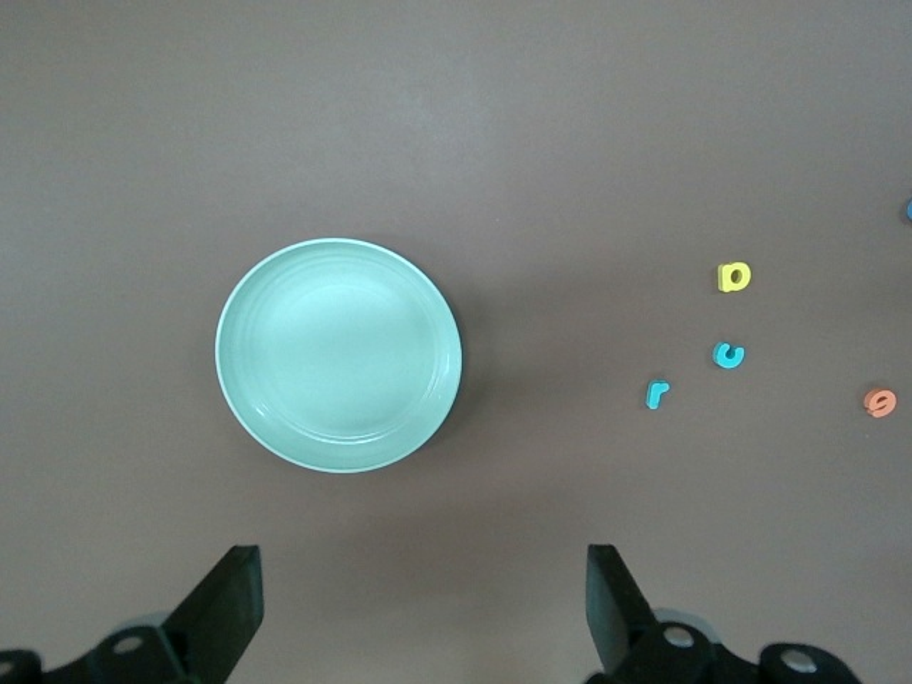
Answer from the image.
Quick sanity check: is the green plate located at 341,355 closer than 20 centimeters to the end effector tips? No.
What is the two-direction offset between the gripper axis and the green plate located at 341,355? 9.1 centimeters left, 2.9 centimeters up.
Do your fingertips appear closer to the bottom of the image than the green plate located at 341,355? Yes.
